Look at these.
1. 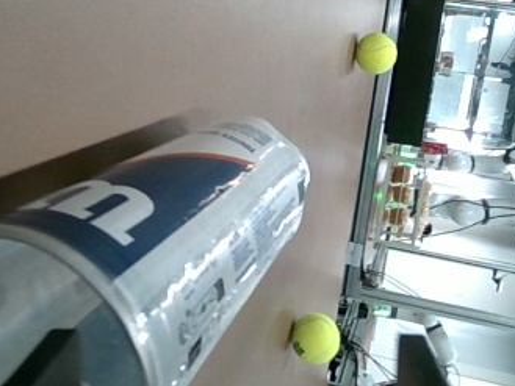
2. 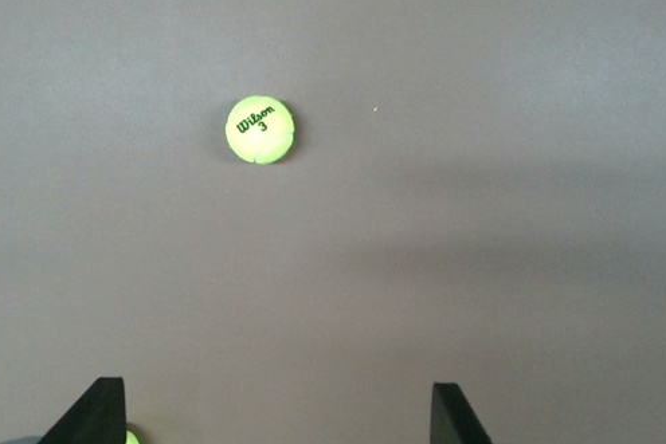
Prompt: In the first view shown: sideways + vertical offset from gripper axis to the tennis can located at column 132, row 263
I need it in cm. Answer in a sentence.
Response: That's 2.7cm to the left and 3.2cm up.

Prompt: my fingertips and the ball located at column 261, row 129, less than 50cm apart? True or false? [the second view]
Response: true

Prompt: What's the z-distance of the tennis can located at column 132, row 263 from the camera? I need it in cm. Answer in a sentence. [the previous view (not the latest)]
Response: Its depth is about 15.8cm.

